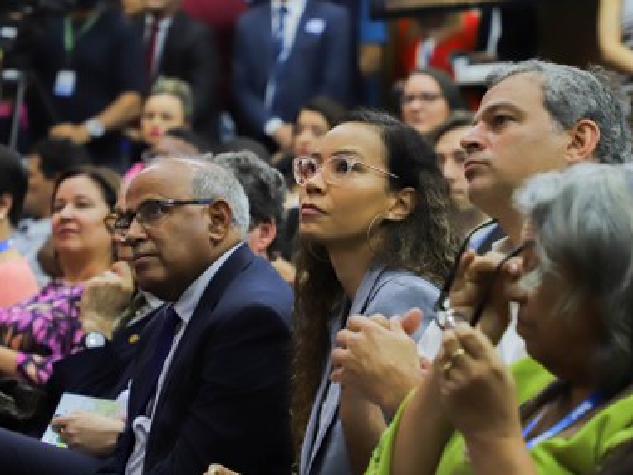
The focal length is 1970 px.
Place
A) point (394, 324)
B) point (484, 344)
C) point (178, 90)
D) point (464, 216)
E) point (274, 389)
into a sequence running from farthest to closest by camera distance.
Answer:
1. point (178, 90)
2. point (464, 216)
3. point (274, 389)
4. point (394, 324)
5. point (484, 344)

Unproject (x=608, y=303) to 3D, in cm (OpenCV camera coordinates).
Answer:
(38, 9, 255)

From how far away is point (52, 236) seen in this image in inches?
225

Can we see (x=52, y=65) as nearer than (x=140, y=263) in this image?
No

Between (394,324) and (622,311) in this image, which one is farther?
(394,324)

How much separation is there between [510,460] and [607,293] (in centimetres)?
28

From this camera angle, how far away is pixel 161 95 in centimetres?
798

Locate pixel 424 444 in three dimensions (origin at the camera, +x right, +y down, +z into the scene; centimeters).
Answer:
(15, 29, 278)

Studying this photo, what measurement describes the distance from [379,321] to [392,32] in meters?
5.85

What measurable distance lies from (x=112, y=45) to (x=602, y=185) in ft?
20.4

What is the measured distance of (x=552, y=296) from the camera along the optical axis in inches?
101

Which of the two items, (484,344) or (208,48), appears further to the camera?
(208,48)

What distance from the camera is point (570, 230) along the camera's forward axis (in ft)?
8.33

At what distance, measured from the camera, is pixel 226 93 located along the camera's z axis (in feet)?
29.2

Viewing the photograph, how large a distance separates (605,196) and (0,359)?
2.56m

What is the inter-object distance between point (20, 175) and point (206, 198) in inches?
67.9

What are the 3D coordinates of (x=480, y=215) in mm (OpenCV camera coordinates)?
(417, -57, 4990)

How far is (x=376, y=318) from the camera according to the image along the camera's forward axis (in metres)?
3.18

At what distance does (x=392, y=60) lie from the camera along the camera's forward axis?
29.0 feet

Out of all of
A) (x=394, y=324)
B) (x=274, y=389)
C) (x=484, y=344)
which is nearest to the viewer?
(x=484, y=344)

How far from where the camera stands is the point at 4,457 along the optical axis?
3.98m

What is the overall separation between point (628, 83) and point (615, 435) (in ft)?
16.1

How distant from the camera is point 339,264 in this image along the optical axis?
3756 millimetres
